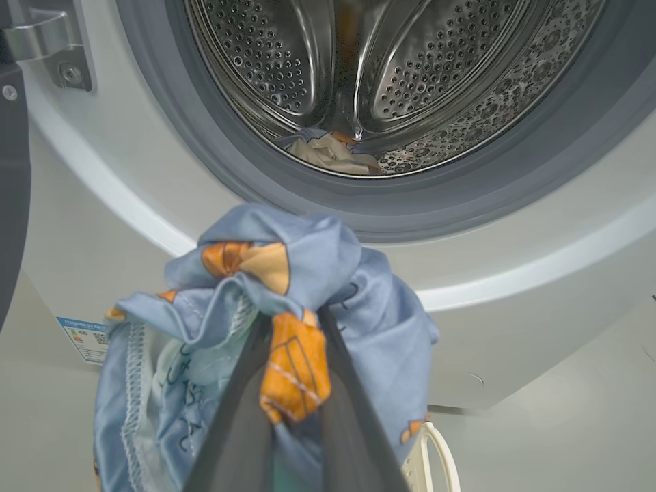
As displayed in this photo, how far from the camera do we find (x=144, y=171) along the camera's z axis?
8.98 inches

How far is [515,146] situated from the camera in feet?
0.916

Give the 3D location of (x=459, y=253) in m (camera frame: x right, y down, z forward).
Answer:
(0.112, 0.007, 0.308)

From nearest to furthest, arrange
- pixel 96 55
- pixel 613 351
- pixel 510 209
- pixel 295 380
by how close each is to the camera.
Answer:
pixel 295 380 → pixel 96 55 → pixel 510 209 → pixel 613 351

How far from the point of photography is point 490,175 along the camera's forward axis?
0.280m

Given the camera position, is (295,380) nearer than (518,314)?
Yes

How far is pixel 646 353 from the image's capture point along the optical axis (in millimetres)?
736

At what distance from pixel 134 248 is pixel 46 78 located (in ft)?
0.411

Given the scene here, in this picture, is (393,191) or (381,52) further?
(381,52)

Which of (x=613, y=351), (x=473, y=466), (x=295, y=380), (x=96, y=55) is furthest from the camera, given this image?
(x=613, y=351)

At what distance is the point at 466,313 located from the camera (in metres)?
0.337

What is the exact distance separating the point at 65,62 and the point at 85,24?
26 millimetres

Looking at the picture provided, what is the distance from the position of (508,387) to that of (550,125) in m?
0.372

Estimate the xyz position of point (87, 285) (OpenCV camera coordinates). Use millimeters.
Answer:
(-218, 35, 278)

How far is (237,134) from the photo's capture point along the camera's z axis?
23.8 cm

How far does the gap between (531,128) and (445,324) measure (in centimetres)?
18.9

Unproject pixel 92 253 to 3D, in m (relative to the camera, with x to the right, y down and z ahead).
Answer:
(-0.192, 0.005, 0.252)

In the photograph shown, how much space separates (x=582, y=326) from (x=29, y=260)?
0.536 m

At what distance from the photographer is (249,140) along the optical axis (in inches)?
9.89

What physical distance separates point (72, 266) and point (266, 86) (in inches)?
15.92

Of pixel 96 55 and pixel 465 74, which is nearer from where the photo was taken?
pixel 96 55

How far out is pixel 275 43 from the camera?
0.496 m

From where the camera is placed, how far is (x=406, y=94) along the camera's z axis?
0.557 metres
